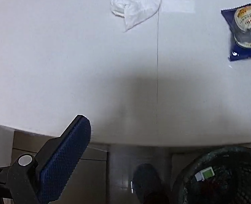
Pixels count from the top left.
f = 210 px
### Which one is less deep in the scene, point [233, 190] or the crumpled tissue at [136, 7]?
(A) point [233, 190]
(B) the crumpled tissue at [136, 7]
B

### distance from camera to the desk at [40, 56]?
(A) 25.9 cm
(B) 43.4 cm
A

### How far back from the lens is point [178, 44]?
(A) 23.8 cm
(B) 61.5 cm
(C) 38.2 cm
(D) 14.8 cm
A

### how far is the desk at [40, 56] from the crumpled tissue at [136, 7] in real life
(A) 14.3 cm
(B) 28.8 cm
A

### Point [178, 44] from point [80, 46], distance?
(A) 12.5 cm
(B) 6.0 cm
A

